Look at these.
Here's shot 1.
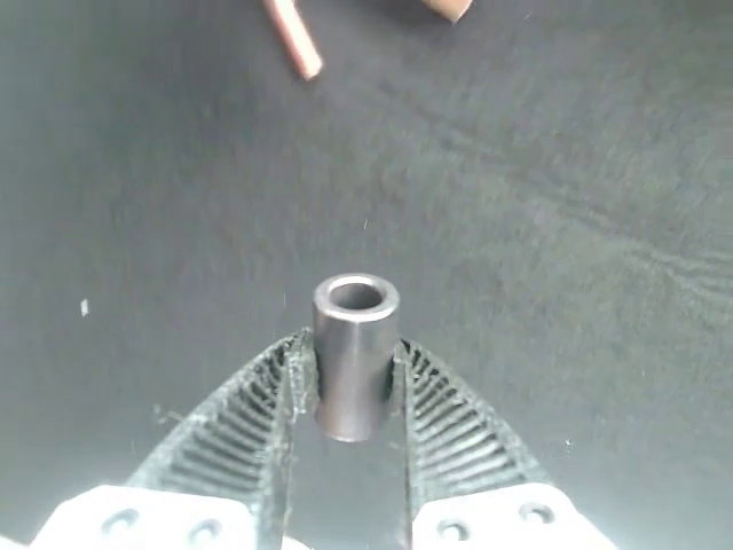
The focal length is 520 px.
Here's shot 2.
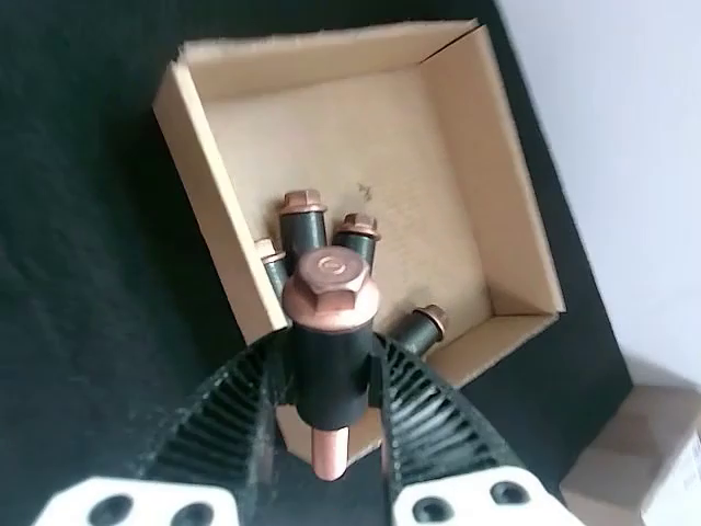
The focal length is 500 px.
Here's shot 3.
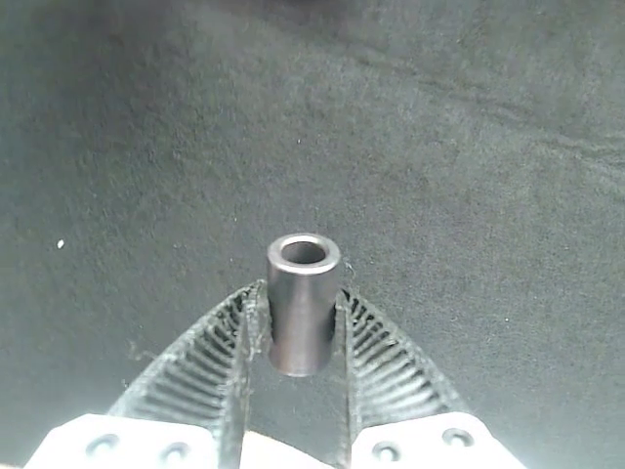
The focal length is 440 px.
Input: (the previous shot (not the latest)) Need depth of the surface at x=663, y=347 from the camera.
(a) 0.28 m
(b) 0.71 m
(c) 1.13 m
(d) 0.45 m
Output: d
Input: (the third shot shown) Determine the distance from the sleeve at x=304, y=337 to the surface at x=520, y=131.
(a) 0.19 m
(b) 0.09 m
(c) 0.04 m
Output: a
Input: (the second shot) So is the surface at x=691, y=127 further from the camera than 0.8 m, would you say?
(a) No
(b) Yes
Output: a
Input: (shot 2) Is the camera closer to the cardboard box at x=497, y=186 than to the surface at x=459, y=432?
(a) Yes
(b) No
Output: b
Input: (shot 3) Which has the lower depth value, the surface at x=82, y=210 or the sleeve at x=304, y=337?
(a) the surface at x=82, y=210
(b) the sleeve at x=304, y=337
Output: b
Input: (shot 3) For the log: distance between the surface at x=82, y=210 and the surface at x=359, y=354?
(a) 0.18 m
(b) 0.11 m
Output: a
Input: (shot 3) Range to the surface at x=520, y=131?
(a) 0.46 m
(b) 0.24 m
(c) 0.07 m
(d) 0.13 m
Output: b
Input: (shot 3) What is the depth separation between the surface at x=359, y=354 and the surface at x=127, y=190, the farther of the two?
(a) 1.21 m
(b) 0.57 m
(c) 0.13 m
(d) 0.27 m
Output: c
